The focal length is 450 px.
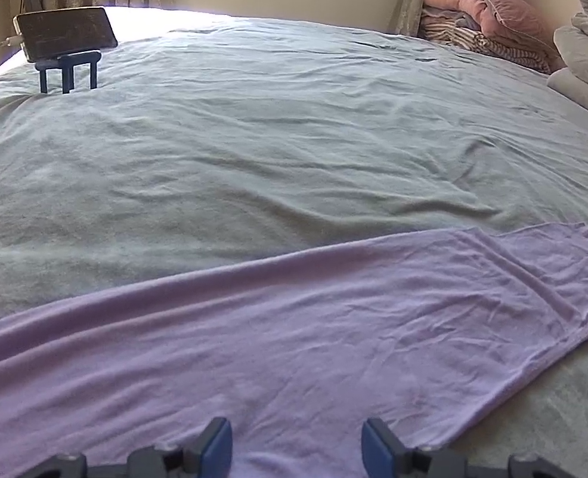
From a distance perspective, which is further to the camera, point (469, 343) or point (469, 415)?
point (469, 343)

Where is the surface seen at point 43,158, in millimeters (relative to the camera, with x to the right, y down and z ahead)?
(-207, -76, 329)

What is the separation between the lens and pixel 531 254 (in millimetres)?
318

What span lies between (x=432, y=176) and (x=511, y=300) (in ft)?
0.56

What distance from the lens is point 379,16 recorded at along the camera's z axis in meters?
2.28

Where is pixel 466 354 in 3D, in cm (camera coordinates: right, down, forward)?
(9.1, 5.8, 21.6)

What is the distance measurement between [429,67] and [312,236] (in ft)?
2.67

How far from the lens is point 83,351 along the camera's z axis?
0.18 meters

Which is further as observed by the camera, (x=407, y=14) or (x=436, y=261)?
(x=407, y=14)

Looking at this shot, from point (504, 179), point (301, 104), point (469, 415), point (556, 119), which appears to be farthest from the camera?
point (556, 119)

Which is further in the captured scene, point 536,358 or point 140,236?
point 140,236

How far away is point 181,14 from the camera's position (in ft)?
3.87

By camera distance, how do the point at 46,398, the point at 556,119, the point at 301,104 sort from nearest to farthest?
the point at 46,398 → the point at 301,104 → the point at 556,119

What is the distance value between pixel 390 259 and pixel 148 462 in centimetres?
21.5

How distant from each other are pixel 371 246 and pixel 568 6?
240.6cm

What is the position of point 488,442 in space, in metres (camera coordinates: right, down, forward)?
(0.088, 0.088, 0.171)

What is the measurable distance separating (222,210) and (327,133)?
19.4 cm

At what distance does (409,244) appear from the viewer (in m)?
0.29

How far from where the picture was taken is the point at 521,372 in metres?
0.21

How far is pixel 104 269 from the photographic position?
0.23 meters

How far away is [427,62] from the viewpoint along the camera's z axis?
1.03m

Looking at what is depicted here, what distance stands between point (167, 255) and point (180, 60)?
1.775 feet

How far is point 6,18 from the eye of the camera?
171.7 centimetres
